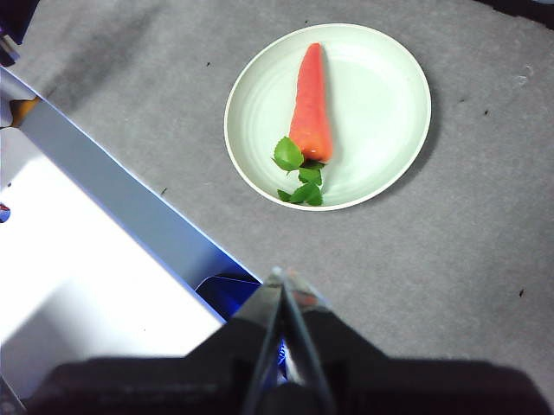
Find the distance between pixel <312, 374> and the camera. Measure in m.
0.084
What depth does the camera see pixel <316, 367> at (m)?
0.079
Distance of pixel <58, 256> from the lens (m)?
0.451
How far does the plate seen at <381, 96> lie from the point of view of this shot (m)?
0.391
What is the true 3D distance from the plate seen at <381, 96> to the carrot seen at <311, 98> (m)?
0.074
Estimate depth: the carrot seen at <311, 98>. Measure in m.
0.373
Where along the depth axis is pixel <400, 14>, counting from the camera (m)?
0.417
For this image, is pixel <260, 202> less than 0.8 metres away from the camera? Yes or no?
Yes
